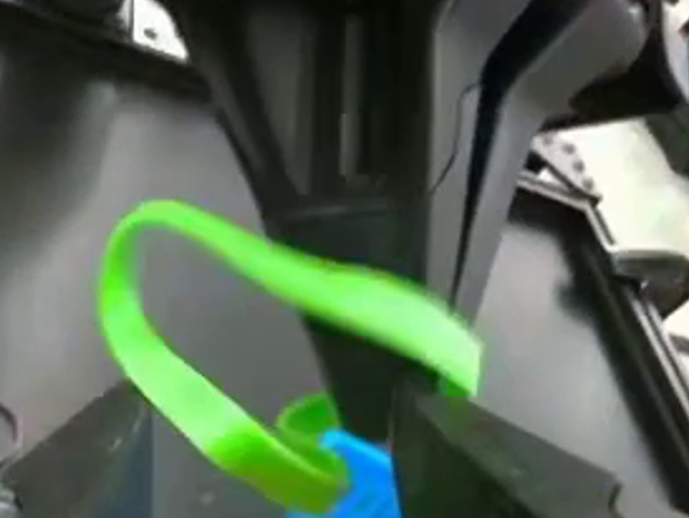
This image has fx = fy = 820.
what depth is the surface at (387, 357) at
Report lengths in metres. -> 0.124 meters
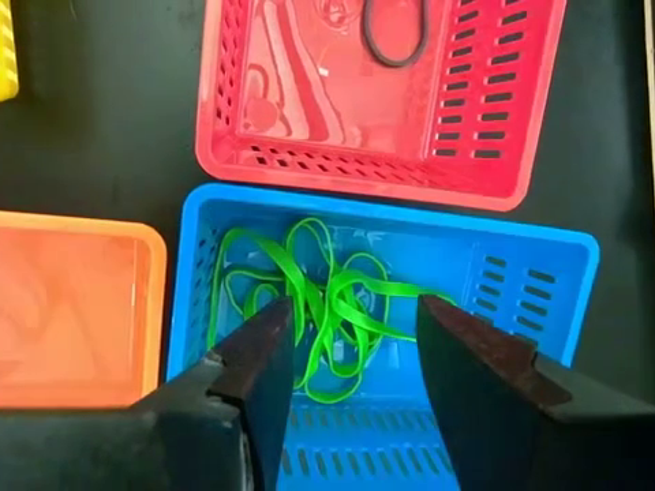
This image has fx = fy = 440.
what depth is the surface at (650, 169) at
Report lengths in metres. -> 0.242 meters
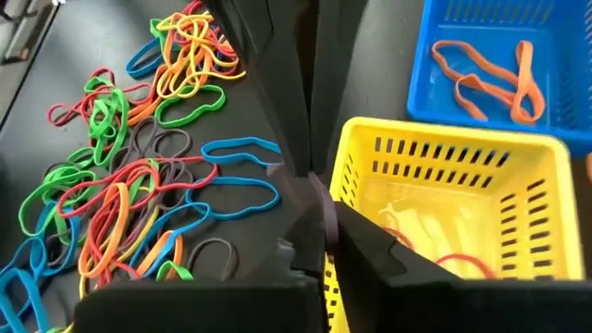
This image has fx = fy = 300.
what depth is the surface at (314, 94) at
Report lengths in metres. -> 0.085 meters
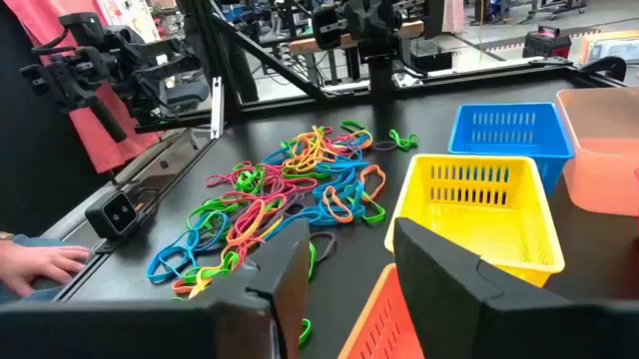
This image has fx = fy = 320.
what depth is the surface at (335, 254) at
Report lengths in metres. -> 0.323 meters
